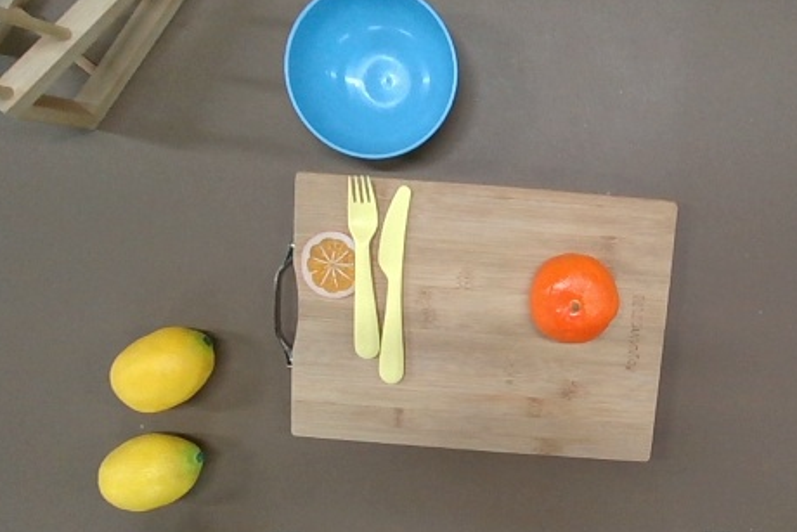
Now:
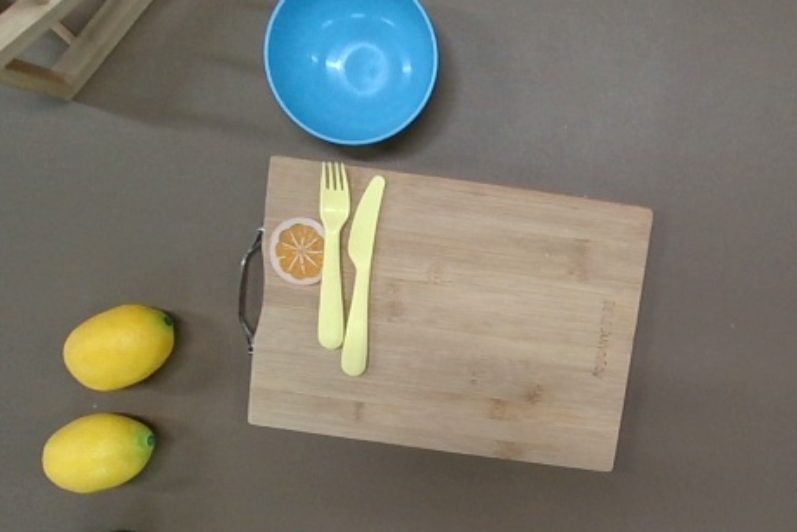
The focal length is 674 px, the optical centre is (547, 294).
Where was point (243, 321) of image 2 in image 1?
[280, 336]
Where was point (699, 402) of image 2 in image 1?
[731, 389]
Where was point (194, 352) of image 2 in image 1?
[235, 369]
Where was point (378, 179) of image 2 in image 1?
[404, 189]
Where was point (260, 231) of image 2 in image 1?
[291, 247]
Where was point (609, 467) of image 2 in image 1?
[645, 456]
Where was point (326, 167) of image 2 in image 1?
[352, 180]
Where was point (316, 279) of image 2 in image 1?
[349, 292]
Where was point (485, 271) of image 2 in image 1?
[515, 273]
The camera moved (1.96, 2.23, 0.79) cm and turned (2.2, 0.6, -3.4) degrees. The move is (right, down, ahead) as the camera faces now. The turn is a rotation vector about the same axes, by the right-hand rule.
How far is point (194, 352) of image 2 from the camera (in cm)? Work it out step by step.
Same point in image 1: (235, 369)
Lens distortion: small
With the camera's turn undone = (235, 369) rotated by (-2.2, -0.6, 3.4) degrees = (220, 377)
Shift in x = 220 - 194 = 26 px
Pixels from centre = 220 - 547 = -327 px
Depth = (focal length * move right - pixels from centre * move ahead) / shift = (674 * 1.96 - (-327) * 0.79) / 26 = (1321.04 - (-258.33)) / 26 = 1579.37 / 26 = 60.7 cm
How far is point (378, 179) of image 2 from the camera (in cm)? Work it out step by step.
Same point in image 1: (404, 189)
Lens distortion: small
With the camera's turn undone = (404, 189) rotated by (-2.2, -0.6, 3.4) degrees = (403, 207)
Shift in y = 207 - 179 = 28 px
Pixels from centre = 207 - 294 = -87 px
Depth = (focal length * move down - pixels from centre * move ahead) / shift = (674 * 2.23 - (-87) * 0.79) / 28 = (1503.02 - (-68.73)) / 28 = 1571.75 / 28 = 56.1 cm
